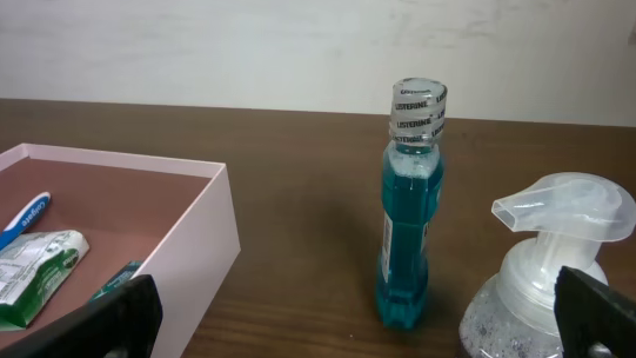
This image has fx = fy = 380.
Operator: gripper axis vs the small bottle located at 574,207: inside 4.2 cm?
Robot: no
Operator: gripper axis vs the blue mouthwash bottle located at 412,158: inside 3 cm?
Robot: no
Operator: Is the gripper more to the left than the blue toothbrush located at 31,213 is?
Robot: no
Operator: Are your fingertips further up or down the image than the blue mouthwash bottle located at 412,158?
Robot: The fingertips are further down in the image.
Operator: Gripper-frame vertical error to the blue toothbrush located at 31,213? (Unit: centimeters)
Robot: In the gripper's own frame, the vertical correction needed to align with the blue toothbrush located at 31,213 is 11.4 cm down.
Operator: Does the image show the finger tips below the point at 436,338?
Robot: No.
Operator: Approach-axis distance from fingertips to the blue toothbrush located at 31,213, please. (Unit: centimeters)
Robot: Approx. 20.9 cm.
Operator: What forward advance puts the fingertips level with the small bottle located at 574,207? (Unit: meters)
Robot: About 0.047 m, forward only.
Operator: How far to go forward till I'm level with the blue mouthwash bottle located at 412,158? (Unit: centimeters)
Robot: Roughly 12.5 cm.
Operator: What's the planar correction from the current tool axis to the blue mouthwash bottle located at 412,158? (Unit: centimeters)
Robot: The gripper should go 3.9 cm right and 2.0 cm down.
